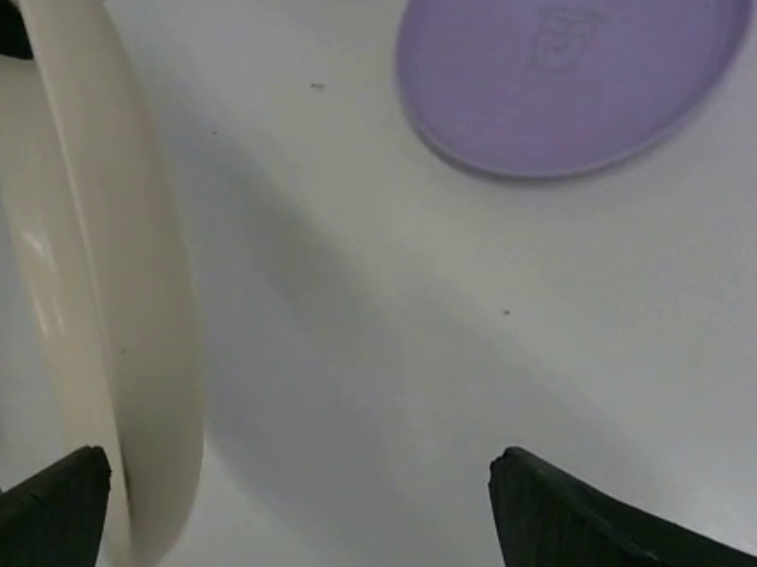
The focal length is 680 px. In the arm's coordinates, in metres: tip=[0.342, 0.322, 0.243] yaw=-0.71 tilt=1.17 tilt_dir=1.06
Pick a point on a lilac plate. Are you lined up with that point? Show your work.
Lilac plate: at (550, 57)
Where the gripper would land, going straight down: (501, 514)
Offset right in the image ≈ 0.055 m
Offset up in the image ≈ 0.275 m
Image right, in the arm's axes = (cos(yaw), sin(yaw)) = (cos(-0.71), sin(-0.71)) = (0.758, -0.652)
Image up, in the arm's axes = (-sin(yaw), cos(yaw)) = (0.652, 0.758)
Move = offset right × image right + offset up × image up = 0.055 × (0.758, -0.652) + 0.275 × (0.652, 0.758) = (0.221, 0.173) m
New position = tip + move = (0.342, 0.322) + (0.221, 0.173) = (0.563, 0.495) m
Length of the move = √(0.221² + 0.173²) = 0.281 m
Lined up (within 0.02 m)? 0.281 ≥ 0.02, so no
